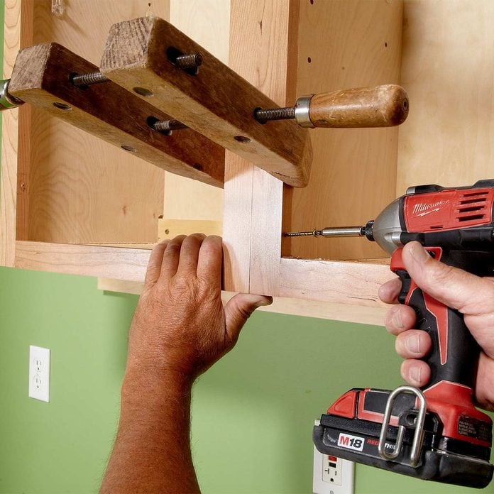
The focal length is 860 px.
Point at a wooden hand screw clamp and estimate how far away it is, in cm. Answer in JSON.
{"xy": [111, 111], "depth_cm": 81.5}
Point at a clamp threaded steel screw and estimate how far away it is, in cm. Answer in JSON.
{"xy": [275, 113], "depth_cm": 74.3}
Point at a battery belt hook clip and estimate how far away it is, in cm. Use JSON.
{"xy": [402, 428], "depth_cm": 75.3}
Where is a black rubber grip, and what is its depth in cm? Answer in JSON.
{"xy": [443, 336], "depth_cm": 80.1}
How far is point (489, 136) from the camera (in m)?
1.054
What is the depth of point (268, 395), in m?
1.288
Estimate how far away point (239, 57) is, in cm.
84.1
